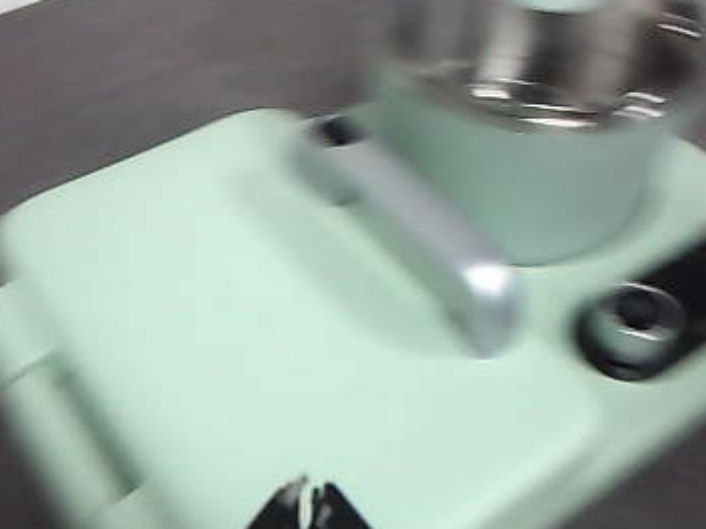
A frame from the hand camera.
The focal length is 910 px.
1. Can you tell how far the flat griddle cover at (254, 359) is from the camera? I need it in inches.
That's 14.5 in.
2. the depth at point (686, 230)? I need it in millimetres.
Close to 472 mm.
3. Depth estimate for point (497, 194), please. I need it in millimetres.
Its depth is about 420 mm.
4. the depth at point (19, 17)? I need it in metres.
Somewhere near 0.713 m.
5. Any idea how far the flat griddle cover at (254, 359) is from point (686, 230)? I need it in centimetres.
Somewhere around 23.9 cm.
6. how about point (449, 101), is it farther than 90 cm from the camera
no
